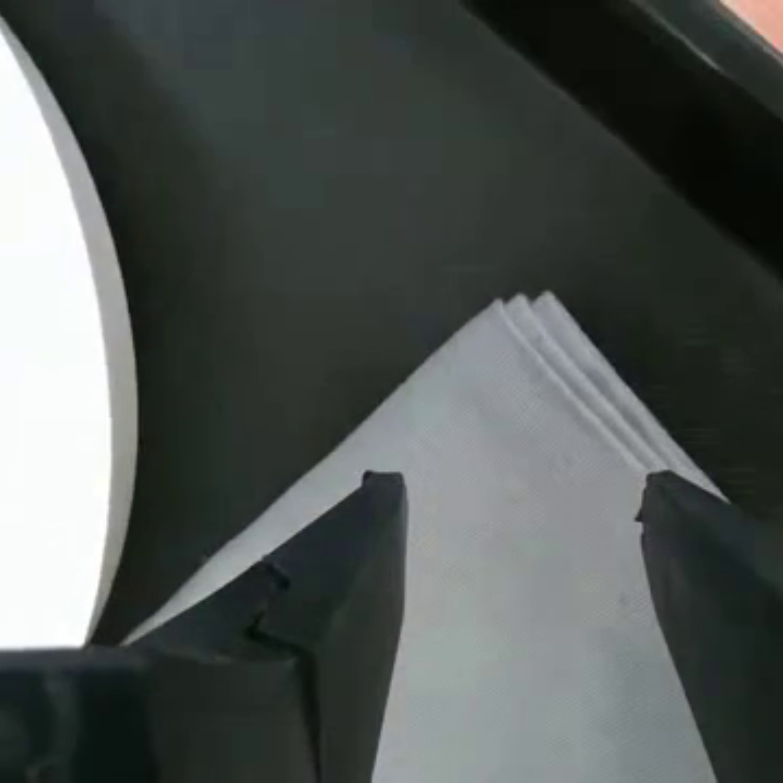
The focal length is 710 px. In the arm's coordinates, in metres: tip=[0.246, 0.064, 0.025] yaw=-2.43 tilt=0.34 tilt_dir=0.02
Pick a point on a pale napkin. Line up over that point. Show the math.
Pale napkin: pixel (536, 697)
Where the gripper would land: (565, 469)
Error right in the picture ≈ -0.004 m
Error up in the picture ≈ -0.048 m
Picture right, in the arm's axes = (cos(yaw), sin(yaw)) = (cos(-2.43), sin(-2.43)) = (-0.757, -0.653)
Picture up, in the arm's axes = (-sin(yaw), cos(yaw)) = (0.653, -0.757)
Move = error right · picture right + error up · picture up = -0.004 · (-0.757, -0.653) + (-0.048) · (0.653, -0.757) = (-0.028, 0.039) m
New position = tip + move = (0.246, 0.064) + (-0.028, 0.039) = (0.218, 0.103) m
Distance to move = √((-0.028)² + 0.039²) = 0.048 m
Lined up before the move (within 0.02 m)? 0.048 ≥ 0.02, so no
